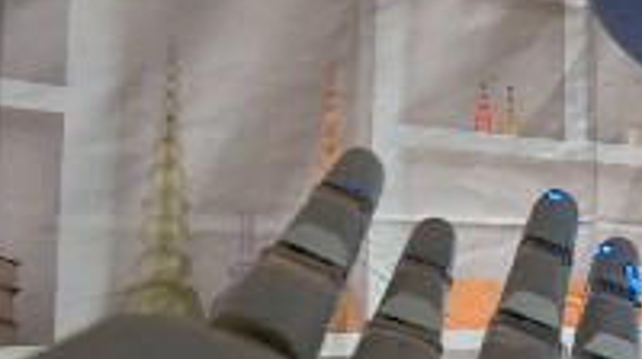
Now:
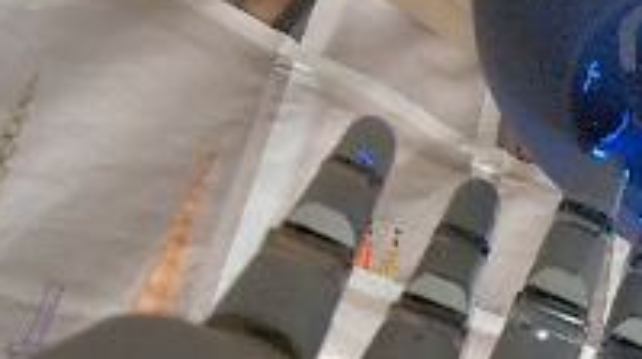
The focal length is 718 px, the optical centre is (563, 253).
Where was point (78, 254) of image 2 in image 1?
[254, 182]
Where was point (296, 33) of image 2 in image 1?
out of view
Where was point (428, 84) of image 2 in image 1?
out of view
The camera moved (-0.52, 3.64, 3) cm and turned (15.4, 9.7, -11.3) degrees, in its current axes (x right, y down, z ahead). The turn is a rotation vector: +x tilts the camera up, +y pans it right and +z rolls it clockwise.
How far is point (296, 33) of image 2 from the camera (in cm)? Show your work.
In image 1: out of view, so can't triangulate
Depth ~ 59.0 cm
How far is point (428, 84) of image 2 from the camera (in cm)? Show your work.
In image 1: out of view, so can't triangulate
Depth ~ 66.6 cm
